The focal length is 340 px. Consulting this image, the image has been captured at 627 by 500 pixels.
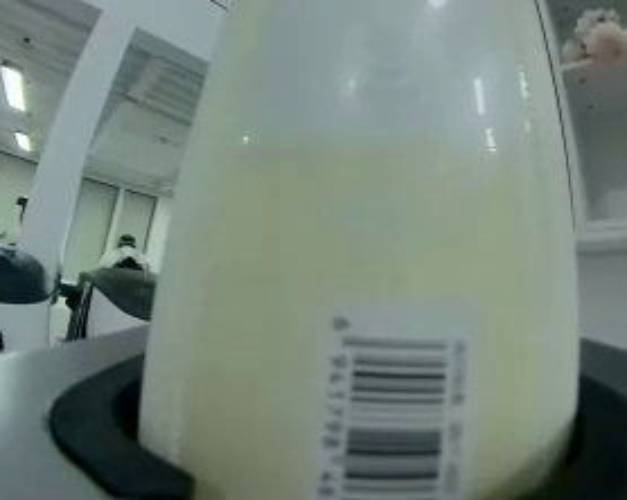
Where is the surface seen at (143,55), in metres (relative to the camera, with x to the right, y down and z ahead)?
(-1.212, -1.270, 1.961)

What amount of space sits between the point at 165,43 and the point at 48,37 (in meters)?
1.02

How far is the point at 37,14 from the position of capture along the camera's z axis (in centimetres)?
153.4

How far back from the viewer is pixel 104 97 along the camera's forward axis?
1467 millimetres

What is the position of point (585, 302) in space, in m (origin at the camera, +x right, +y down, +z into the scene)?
(0.558, 0.142, 0.612)

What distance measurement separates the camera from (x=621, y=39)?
352 mm

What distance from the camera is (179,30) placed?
1729 millimetres

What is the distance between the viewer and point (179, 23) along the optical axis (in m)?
1.72

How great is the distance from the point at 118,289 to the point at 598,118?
143.1cm

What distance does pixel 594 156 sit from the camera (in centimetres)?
58.7

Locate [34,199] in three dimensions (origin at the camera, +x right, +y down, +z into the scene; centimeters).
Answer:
(-124.9, -15.4, 130.9)

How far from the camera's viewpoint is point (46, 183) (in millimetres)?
1338

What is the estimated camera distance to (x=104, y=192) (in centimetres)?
509.4

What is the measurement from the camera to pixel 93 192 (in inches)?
195.18

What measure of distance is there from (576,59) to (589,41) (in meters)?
0.04
